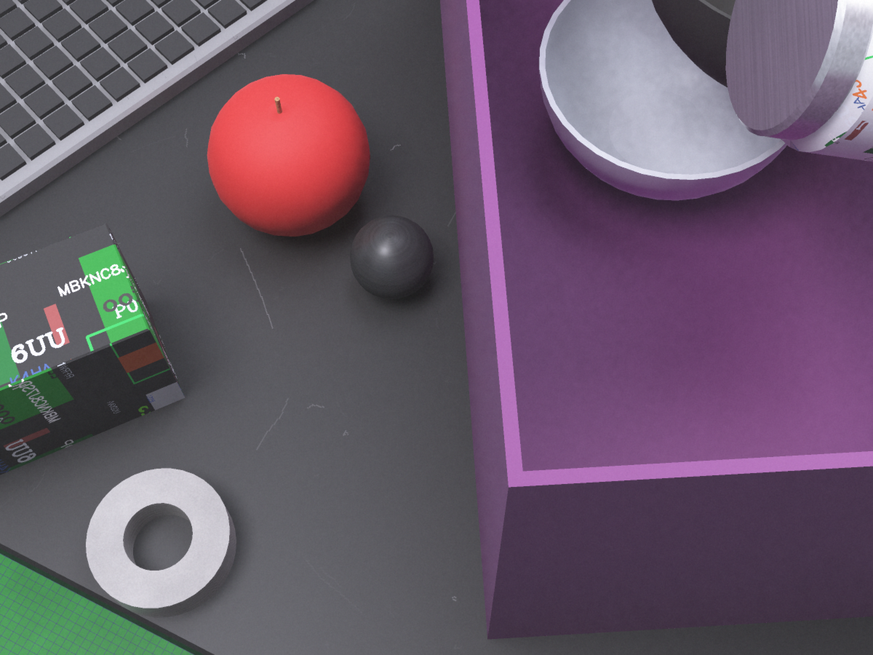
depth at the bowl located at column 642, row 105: 66.5 cm.
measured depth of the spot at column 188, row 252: 63.5 cm.
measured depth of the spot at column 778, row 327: 60.8 cm.
